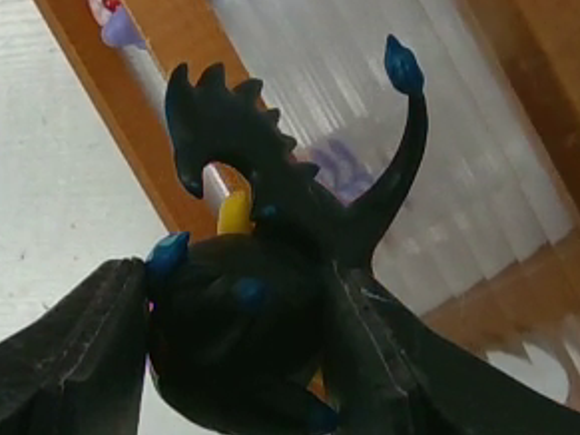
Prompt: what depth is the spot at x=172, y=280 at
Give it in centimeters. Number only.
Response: 13.5

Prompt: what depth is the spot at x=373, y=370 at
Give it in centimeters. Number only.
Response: 9.1

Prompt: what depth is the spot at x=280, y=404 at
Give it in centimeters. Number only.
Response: 13.5

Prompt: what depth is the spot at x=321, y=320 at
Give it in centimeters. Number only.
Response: 14.0

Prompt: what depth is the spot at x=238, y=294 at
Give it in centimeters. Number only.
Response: 13.4

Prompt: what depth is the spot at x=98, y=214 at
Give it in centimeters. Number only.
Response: 36.3

